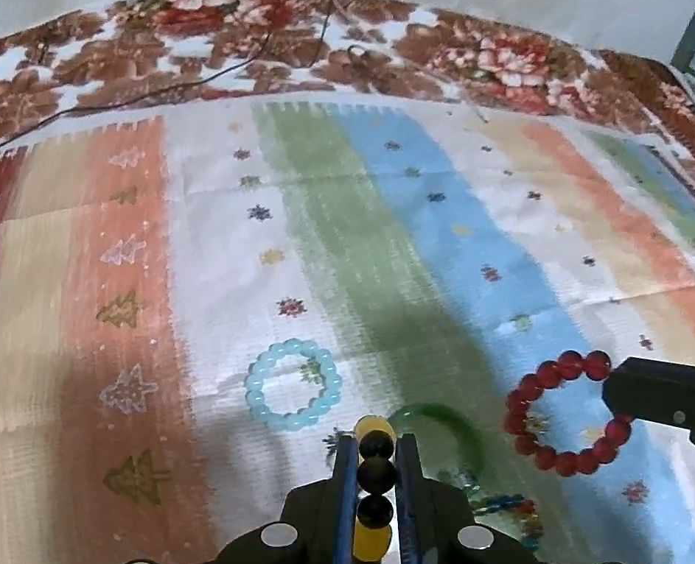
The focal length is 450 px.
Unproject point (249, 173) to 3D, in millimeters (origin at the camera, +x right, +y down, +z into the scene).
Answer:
(-105, -117, 468)

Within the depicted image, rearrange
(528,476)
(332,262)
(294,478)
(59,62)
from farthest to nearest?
(59,62) > (332,262) > (528,476) > (294,478)

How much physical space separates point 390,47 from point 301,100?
1.060ft

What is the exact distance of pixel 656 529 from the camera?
241 mm

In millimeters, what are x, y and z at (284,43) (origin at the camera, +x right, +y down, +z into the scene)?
(-119, -437, 741)

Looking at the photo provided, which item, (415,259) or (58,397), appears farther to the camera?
(415,259)

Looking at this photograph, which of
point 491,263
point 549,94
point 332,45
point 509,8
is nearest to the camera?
point 491,263

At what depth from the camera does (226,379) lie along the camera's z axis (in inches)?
11.70

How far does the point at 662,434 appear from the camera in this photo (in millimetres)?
305

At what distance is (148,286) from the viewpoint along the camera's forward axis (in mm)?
342

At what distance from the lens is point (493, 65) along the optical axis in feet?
2.781

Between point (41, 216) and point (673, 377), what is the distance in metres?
0.511

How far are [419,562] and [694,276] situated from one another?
0.653 m

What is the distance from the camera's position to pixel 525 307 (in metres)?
0.394

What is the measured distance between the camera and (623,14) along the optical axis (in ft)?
3.189

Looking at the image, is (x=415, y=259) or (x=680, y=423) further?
(x=415, y=259)

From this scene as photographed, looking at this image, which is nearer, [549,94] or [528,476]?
[528,476]

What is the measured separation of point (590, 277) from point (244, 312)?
0.359 meters

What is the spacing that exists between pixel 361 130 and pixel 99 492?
50.5cm

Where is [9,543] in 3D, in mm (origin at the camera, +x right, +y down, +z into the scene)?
(-210, 147, 182)

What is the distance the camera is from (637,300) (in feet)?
1.433

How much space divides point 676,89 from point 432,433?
4.214 feet

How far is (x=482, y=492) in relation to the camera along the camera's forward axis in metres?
0.266
